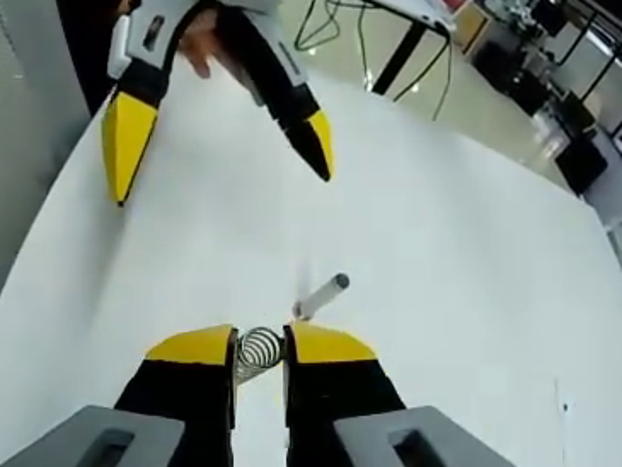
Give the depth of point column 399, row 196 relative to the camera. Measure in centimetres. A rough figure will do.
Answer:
It's roughly 41 centimetres from the lens.
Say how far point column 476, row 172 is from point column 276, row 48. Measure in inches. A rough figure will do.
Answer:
Approximately 18 inches.
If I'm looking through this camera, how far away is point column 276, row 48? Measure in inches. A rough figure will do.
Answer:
9 inches or so.
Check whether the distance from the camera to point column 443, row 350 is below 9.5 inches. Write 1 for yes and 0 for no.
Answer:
0
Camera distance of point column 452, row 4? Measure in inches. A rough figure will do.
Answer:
It's roughly 18 inches from the lens.
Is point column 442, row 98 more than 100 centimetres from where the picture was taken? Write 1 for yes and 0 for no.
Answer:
1
